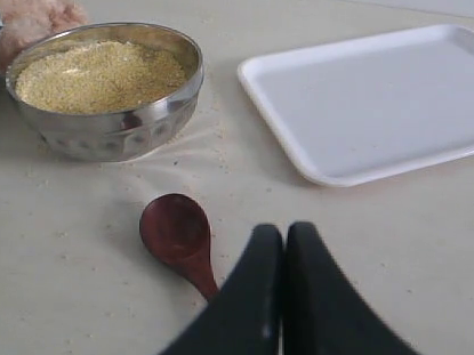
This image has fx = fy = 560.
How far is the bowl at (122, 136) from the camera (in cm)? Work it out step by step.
Real size ≈ 12.7 cm
Edges: (8, 92), (199, 92)
Size in pixels = 199 - 8 = 191 px
Depth = focal length · real size / size in pixels = 560 · 12.7 / 191 = 37.2 cm
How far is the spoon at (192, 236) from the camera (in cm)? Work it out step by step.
Real size ≈ 4.0 cm
Edges: (168, 265), (207, 219)
Size in pixels = √((207 - 168)² + (265 - 219)²) = 60 px
Depth = focal length · real size / size in pixels = 560 · 4.0 / 60 = 37.3 cm
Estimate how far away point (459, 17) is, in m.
0.65
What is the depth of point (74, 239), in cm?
36.0
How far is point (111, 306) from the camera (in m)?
0.32
